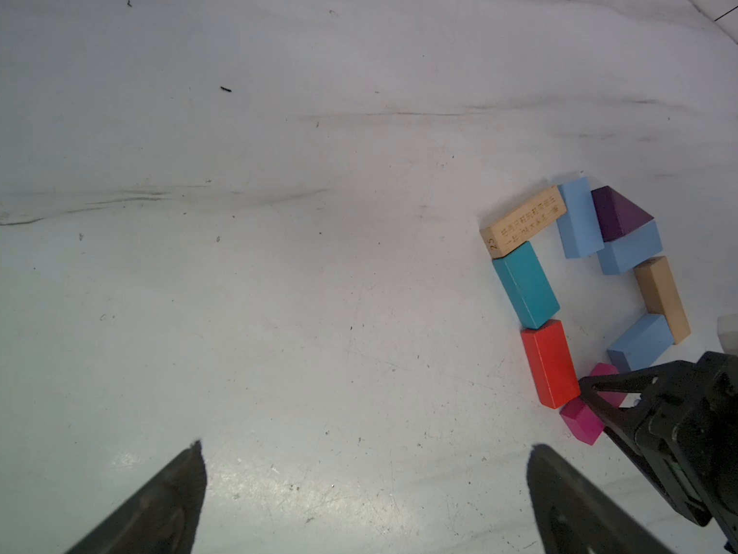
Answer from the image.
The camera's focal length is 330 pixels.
Input: distance left right from fingers to the heart at (x=525, y=285)?
A: right: 5.3 inches
B: left: 5.3 inches
Output: A: right: 5.3 inches
Input: how far ahead along the gripper direction is the heart at (x=525, y=285)
A: 2.9 inches
B: 6.3 inches
C: 13.4 inches
Output: B: 6.3 inches
